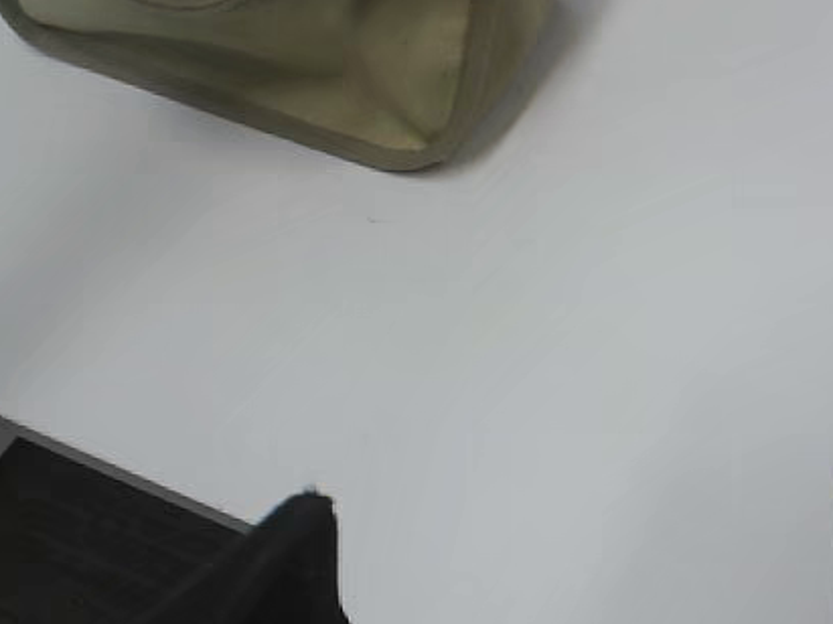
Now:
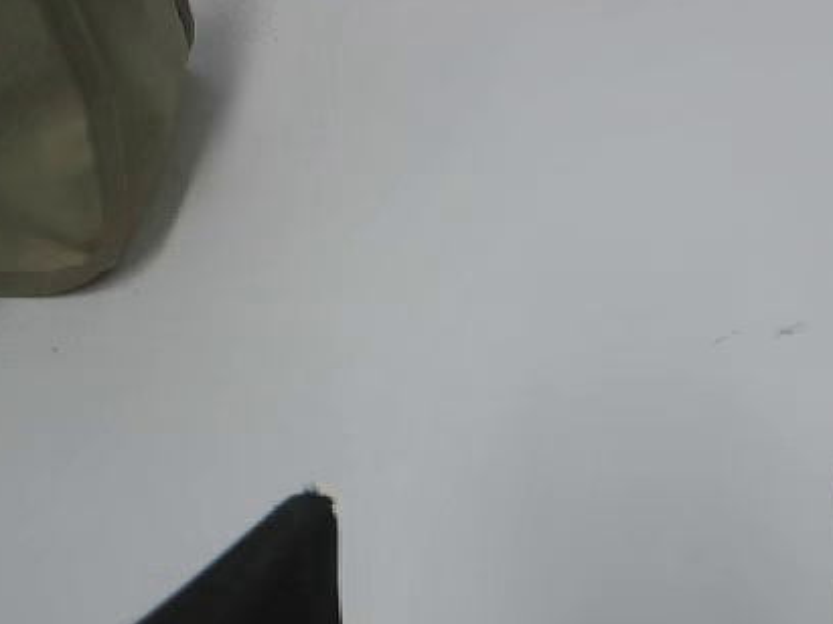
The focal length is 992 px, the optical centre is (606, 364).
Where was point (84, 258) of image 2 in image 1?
[422, 146]
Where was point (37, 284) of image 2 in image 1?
[376, 157]
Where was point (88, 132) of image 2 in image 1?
[463, 33]
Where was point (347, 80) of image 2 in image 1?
[701, 44]
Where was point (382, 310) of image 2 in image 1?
[665, 276]
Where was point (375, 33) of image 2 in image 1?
[742, 5]
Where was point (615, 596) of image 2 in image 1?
out of view
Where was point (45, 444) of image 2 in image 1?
[341, 302]
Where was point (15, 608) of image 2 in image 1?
[275, 437]
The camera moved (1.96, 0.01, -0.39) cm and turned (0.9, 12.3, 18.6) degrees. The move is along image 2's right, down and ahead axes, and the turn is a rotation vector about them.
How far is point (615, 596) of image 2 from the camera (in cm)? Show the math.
Match in image 1: out of view, so can't triangulate
Depth ≈ 35.8 cm
